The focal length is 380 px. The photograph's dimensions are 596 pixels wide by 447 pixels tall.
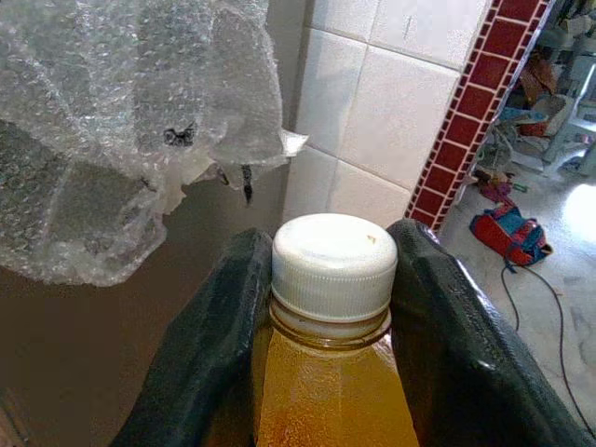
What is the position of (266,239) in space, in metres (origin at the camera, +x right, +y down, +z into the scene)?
(-0.007, 0.005, 0.088)

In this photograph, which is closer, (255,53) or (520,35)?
(255,53)

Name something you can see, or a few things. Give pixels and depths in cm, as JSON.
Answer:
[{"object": "white cap", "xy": [334, 263], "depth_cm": 7.4}]

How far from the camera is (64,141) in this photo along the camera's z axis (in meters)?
0.292

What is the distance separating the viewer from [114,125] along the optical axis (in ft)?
0.989

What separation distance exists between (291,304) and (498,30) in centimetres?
64.2

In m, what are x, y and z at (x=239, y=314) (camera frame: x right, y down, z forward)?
(-0.009, 0.016, 0.063)

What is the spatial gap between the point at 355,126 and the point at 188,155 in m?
0.487

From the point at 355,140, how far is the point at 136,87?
54.1 cm

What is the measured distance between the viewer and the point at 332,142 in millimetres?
812

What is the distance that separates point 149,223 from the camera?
0.399 metres

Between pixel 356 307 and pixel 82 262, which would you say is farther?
pixel 82 262

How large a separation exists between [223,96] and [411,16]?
1.347 feet

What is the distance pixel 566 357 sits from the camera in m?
1.081

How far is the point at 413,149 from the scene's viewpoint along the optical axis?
0.720m

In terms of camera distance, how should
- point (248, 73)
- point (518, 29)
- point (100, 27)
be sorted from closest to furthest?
1. point (100, 27)
2. point (248, 73)
3. point (518, 29)

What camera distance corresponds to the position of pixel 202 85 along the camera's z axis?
1.196 ft

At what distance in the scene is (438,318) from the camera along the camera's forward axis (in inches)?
2.51
